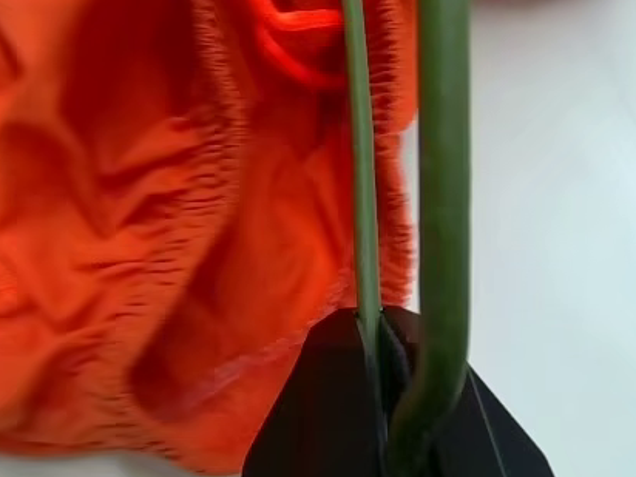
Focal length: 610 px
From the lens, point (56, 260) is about 5 in away.
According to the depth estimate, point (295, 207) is 6 in from the camera.
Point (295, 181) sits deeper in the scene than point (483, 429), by 3 in.
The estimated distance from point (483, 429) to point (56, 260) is 4 in.
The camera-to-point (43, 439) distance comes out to 5 in.
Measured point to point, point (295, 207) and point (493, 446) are 3 in apart.
